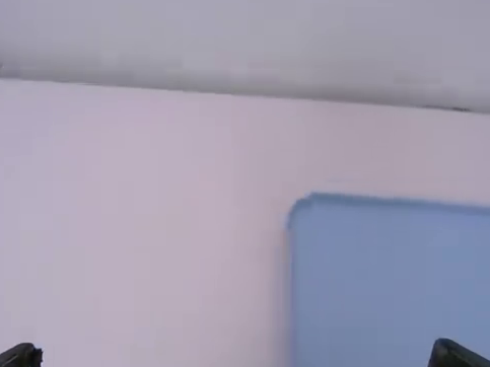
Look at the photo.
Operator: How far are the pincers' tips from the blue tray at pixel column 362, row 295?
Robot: 24.8 cm
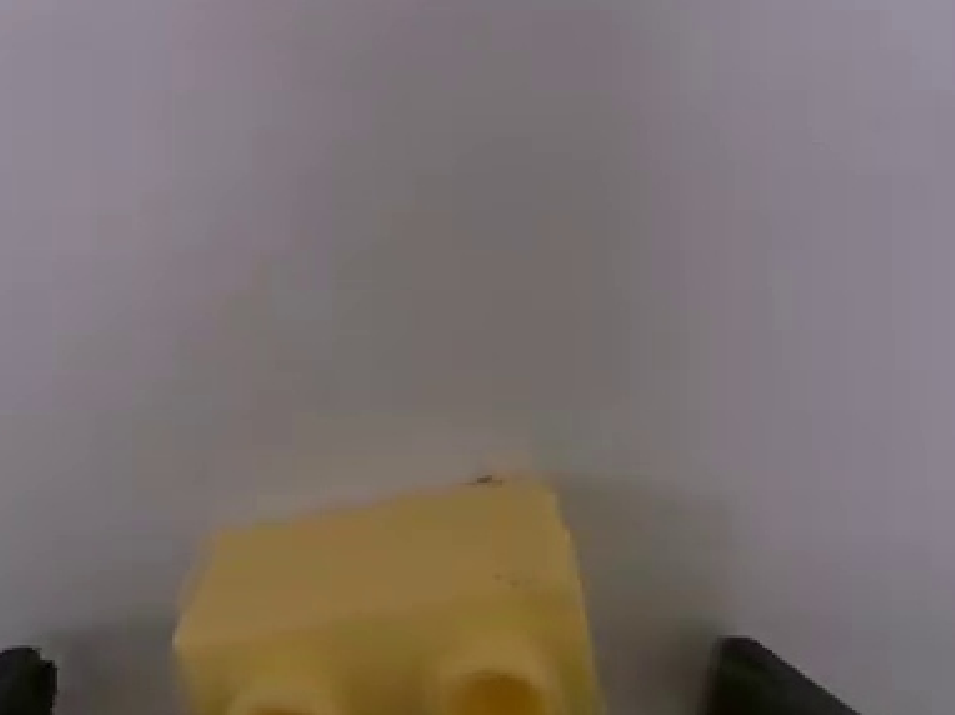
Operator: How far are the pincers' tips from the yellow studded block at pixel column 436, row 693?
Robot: 2.3 cm
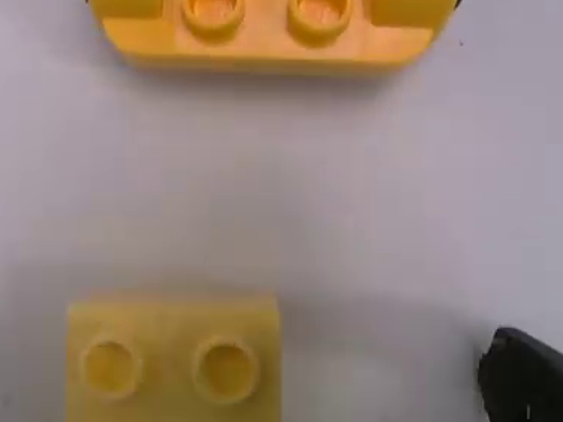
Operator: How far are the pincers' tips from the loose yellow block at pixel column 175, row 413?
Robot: 1.3 cm
